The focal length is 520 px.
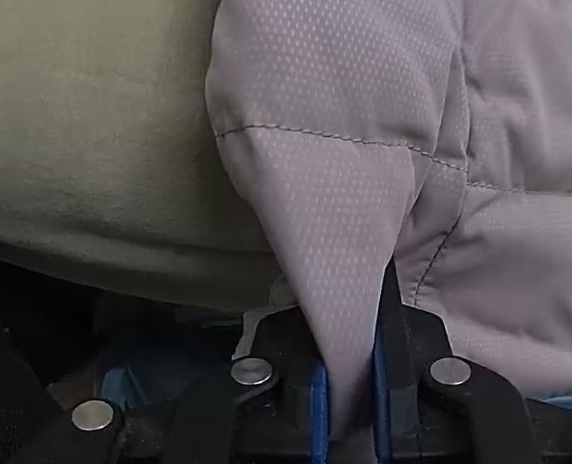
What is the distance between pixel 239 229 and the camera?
0.137 metres

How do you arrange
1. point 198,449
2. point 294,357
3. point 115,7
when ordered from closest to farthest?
point 198,449
point 294,357
point 115,7

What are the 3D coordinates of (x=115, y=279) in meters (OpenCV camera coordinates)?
(-0.049, 0.015, 0.144)

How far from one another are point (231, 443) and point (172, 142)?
86mm

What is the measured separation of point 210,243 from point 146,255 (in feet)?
0.063

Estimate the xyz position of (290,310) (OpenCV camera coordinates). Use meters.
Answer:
(0.001, 0.016, 0.107)

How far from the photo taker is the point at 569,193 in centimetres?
16.5

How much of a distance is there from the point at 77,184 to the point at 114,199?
1.1 cm

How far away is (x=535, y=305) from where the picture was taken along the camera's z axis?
158 mm

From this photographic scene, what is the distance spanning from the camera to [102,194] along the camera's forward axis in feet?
0.439

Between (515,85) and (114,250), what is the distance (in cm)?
13.8

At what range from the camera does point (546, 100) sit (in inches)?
6.35

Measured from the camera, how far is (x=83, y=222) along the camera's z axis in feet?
0.447

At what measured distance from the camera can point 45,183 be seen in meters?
0.131

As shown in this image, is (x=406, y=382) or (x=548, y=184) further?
(x=548, y=184)

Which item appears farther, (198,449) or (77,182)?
(77,182)

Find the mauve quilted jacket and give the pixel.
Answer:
[534,20]

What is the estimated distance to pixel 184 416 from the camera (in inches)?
2.85
